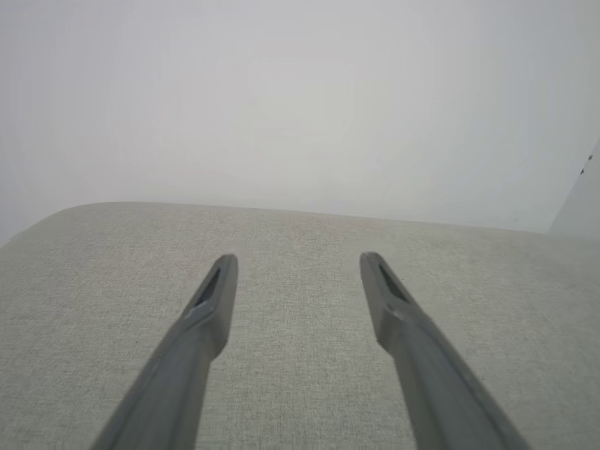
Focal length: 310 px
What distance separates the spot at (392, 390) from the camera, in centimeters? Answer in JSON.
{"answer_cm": 23.3}

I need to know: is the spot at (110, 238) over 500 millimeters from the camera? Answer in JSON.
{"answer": false}

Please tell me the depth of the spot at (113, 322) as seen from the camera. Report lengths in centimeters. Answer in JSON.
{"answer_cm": 26.7}

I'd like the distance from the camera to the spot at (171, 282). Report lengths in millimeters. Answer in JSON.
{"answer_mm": 315}

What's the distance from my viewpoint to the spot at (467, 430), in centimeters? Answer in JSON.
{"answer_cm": 5.4}

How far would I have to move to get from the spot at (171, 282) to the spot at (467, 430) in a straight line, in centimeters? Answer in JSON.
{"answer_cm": 30.7}

